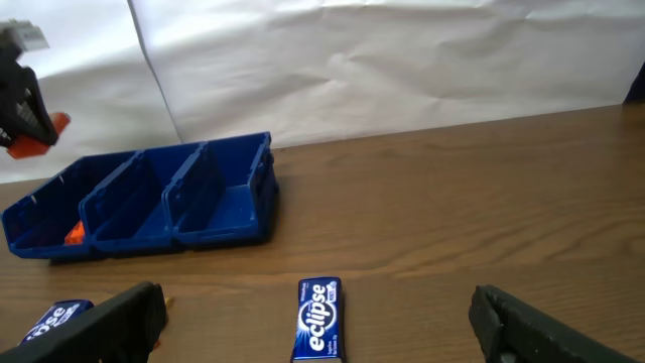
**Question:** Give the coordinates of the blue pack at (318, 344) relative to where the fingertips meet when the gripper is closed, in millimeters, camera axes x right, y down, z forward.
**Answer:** (-1, 85, 139)

